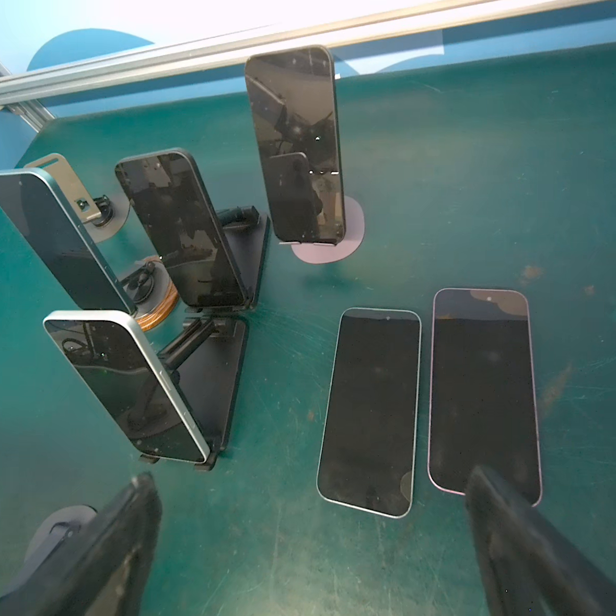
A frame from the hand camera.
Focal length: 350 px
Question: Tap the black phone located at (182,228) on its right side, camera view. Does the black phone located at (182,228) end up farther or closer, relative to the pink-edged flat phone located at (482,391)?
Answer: farther

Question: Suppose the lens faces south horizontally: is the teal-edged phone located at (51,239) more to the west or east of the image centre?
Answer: east

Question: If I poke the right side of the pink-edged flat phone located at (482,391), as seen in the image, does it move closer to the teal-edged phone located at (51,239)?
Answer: yes

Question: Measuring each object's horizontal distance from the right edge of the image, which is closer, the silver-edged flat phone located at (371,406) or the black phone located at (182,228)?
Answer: the silver-edged flat phone

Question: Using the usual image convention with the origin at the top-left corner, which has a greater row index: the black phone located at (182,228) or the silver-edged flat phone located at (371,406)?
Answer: the silver-edged flat phone

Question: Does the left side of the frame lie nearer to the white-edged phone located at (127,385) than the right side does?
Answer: yes

